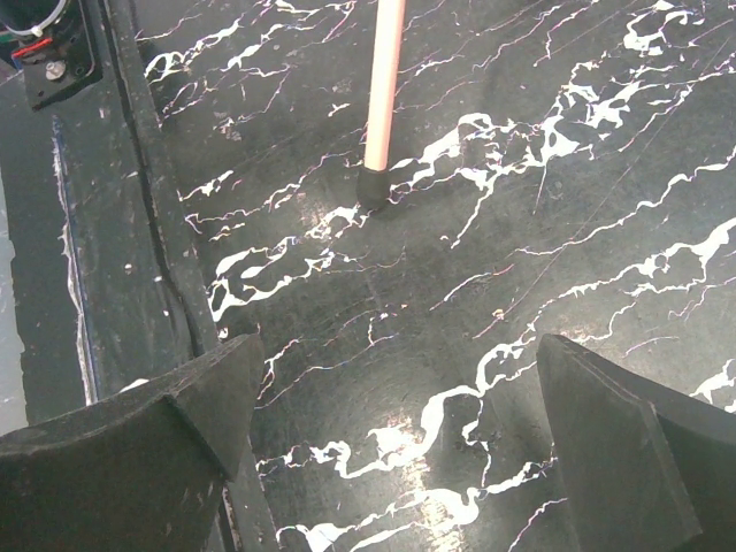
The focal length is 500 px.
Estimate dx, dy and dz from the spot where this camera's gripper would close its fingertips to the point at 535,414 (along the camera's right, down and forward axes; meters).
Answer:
(0.076, 0.051, 0.100)

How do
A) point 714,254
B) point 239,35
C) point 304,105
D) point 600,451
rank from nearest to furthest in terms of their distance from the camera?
point 600,451 < point 714,254 < point 304,105 < point 239,35

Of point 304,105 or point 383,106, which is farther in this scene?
point 304,105

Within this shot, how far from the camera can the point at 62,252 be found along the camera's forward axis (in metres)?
0.390

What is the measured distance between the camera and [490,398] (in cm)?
25.9

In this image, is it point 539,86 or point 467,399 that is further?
point 539,86

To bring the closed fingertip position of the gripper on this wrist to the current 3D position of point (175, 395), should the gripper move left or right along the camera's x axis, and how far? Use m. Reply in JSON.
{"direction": "left", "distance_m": 0.046}

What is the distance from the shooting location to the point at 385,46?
0.829 ft

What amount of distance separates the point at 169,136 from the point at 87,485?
1.211ft

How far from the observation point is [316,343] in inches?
11.85

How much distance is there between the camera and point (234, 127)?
1.231 feet

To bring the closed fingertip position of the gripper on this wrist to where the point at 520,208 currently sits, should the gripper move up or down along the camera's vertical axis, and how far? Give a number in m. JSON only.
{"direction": "up", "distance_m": 0.060}

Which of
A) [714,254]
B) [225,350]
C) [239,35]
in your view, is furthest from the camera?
[239,35]

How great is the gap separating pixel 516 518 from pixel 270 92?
32.2 centimetres

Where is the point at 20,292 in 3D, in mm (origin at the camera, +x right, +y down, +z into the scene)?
(-260, 13, 391)

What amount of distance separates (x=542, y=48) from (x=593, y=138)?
0.244ft

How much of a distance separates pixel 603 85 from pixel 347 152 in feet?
0.540

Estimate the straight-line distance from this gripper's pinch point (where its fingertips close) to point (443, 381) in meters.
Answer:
0.130

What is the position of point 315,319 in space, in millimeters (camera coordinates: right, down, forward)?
(-31, 26, 306)

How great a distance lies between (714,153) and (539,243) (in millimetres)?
106

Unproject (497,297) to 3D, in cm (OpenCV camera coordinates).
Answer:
(7.3, 1.2, 27.4)

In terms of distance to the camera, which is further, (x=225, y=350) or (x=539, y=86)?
(x=539, y=86)

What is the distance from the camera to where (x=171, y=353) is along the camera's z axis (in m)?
0.337

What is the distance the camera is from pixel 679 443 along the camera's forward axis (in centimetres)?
7.0

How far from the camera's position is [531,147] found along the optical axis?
11.56 inches

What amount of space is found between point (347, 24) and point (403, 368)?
25.7 cm

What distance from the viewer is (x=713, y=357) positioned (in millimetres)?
229
